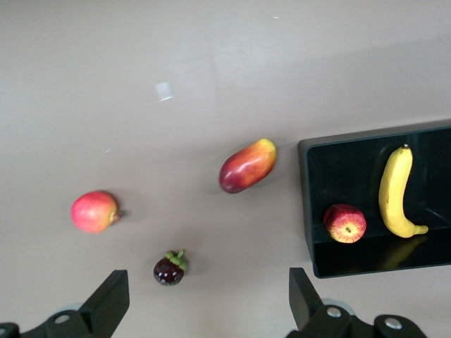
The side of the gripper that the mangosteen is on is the left.
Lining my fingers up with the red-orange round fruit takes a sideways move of 23.4 cm left.
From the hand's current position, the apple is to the right.
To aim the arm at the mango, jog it 4.3 cm right and 4.6 cm up.
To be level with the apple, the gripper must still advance 32.0 cm.
